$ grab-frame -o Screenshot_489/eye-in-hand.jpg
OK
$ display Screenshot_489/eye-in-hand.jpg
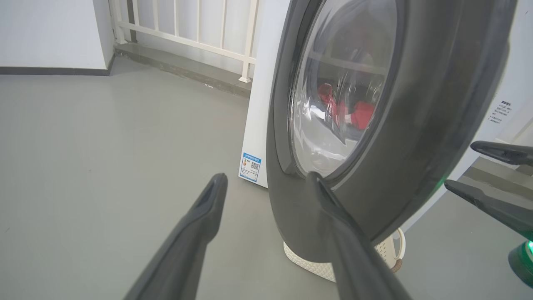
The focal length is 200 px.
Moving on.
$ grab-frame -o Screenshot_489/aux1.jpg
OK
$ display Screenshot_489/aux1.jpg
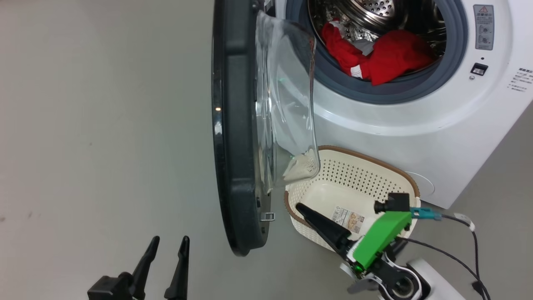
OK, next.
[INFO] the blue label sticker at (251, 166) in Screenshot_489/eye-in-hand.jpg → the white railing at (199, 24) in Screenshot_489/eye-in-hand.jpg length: 118.1 centimetres
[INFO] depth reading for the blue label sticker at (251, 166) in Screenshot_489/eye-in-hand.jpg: 71.4 centimetres
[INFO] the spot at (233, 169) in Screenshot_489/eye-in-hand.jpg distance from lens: 81.6 centimetres
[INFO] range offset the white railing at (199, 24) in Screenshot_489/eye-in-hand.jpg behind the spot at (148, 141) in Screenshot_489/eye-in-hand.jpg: 47.4 centimetres
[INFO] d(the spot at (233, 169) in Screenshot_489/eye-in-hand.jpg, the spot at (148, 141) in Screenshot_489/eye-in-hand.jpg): 39.3 centimetres
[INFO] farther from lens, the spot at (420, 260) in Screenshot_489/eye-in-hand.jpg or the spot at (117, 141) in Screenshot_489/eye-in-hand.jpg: the spot at (117, 141) in Screenshot_489/eye-in-hand.jpg
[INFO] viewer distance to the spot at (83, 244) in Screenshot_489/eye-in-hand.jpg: 49.0 centimetres
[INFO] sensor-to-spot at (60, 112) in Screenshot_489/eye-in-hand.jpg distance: 91.2 centimetres
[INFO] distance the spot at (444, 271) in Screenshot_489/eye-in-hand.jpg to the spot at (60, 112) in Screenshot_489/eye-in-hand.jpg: 169.0 centimetres
